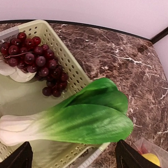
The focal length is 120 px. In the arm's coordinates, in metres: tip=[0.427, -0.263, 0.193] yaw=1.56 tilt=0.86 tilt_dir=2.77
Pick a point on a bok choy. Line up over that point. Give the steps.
Bok choy: at (74, 119)
Going straight down, the gripper lands at: (52, 139)
Gap right in the image ≈ 0.026 m
Gap up in the image ≈ 0.031 m
Image right, in the arm's axes = (cos(yaw), sin(yaw)) = (cos(1.56), sin(1.56)) = (0.011, 1.000)
Image up, in the arm's axes = (-sin(yaw), cos(yaw)) = (-1.000, 0.011)
Move = gap right * image right + gap up * image up = 0.026 * (0.011, 1.000) + 0.031 * (-1.000, 0.011) = (-0.031, 0.026) m
Target = tip + move = (0.427, -0.263) + (-0.031, 0.026) = (0.396, -0.237) m
Length of the move = sqrt((-0.031)^2 + 0.026^2) = 0.040 m
Lined up to begin with (within 0.02 m)? 0.040 >= 0.02, so no
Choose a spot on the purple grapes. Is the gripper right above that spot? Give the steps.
Purple grapes: at (38, 61)
Going straight down, the gripper lands at: (52, 139)
Gap right in the image ≈ -0.030 m
Gap up in the image ≈ 0.134 m
Image right, in the arm's axes = (cos(yaw), sin(yaw)) = (cos(1.56), sin(1.56)) = (0.011, 1.000)
Image up, in the arm's axes = (-sin(yaw), cos(yaw)) = (-1.000, 0.011)
Move = gap right * image right + gap up * image up = -0.030 * (0.011, 1.000) + 0.134 * (-1.000, 0.011) = (-0.134, -0.029) m
Target = tip + move = (0.427, -0.263) + (-0.134, -0.029) = (0.293, -0.292) m
Length of the move = sqrt((-0.134)^2 + (-0.029)^2) = 0.137 m
Lined up (within 0.02 m)? 0.137 >= 0.02, so no
